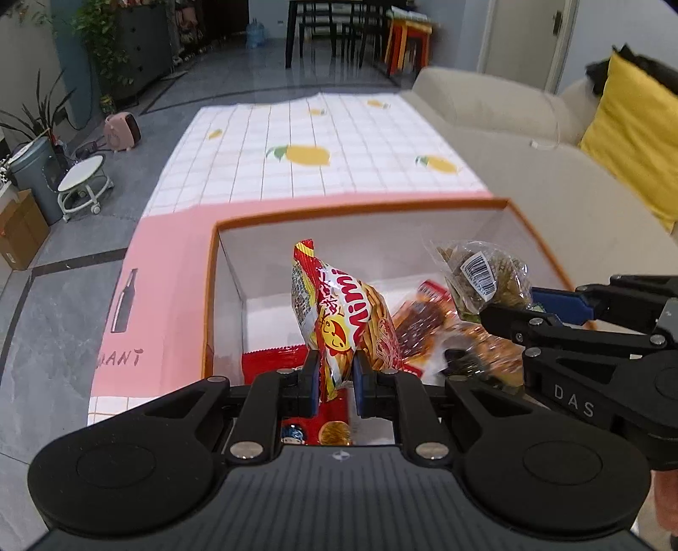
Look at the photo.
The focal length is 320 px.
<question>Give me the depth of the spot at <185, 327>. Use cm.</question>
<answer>31.4</answer>
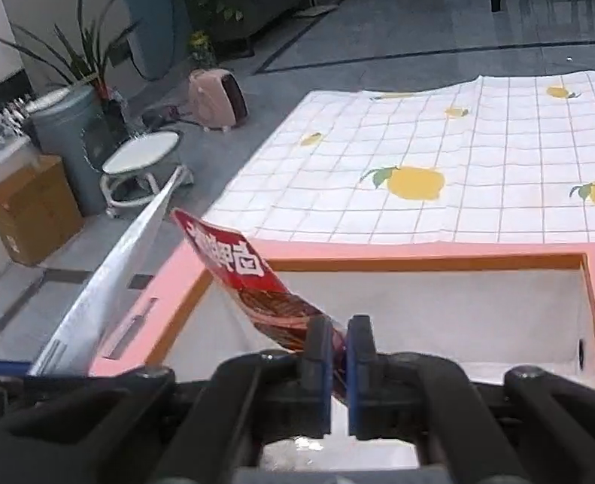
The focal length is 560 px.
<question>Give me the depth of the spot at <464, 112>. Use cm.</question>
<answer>84.4</answer>
